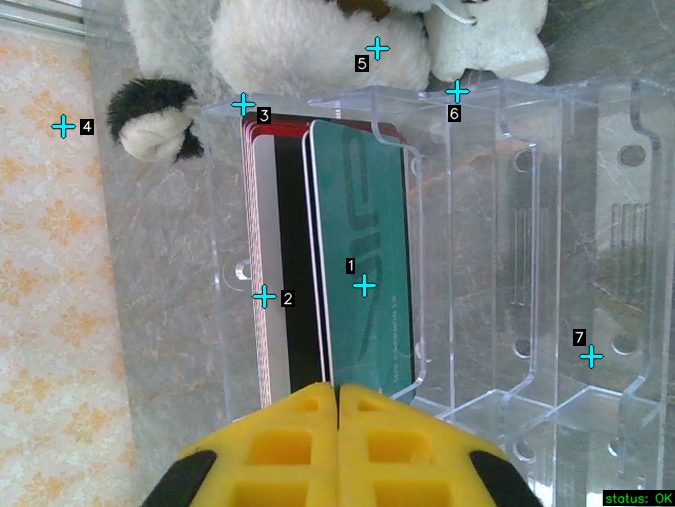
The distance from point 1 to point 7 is 9.4 cm.
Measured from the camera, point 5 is 14.1 cm away.
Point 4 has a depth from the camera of 54.9 cm.
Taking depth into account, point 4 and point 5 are 57.0 cm apart.
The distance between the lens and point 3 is 13.1 cm.
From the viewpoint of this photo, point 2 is 10.8 cm away.
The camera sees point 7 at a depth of 14.4 cm.
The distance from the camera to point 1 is 10.8 cm.
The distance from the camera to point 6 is 16.2 cm.
